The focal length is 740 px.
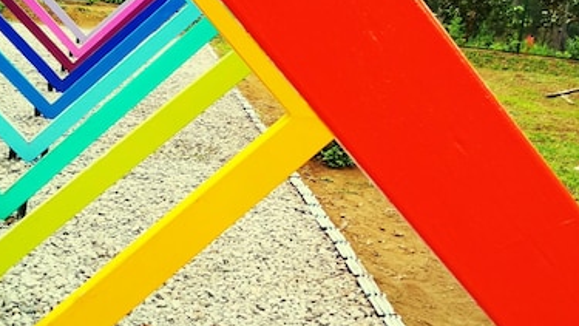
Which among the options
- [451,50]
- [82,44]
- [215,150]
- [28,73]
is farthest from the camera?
[28,73]

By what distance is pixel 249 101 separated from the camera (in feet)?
24.9

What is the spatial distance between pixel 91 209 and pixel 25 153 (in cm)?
44

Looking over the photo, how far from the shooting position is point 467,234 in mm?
551

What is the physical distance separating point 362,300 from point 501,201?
8.56 feet

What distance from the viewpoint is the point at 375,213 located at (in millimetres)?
4525

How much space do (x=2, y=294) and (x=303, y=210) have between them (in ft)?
6.01

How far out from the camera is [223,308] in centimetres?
290

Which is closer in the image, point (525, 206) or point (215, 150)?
point (525, 206)

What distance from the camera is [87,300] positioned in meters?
0.78

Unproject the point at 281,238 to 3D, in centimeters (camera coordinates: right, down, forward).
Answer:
(-4, 38, 373)

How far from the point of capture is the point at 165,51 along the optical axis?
8.27 ft

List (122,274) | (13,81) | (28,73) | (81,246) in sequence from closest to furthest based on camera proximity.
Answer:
1. (122,274)
2. (81,246)
3. (13,81)
4. (28,73)

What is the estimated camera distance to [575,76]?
41.0 feet

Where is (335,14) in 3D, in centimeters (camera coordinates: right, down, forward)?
(3, -11, 52)

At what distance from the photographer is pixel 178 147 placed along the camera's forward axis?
210 inches

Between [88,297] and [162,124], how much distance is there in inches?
40.9

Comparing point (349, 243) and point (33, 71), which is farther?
point (33, 71)

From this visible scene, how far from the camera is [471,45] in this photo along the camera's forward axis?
572 inches

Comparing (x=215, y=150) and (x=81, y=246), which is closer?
(x=81, y=246)

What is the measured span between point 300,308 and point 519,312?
8.04ft

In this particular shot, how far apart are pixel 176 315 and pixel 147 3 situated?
3.12 meters

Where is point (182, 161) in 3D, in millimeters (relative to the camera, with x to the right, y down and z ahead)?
(-717, -12, 4966)
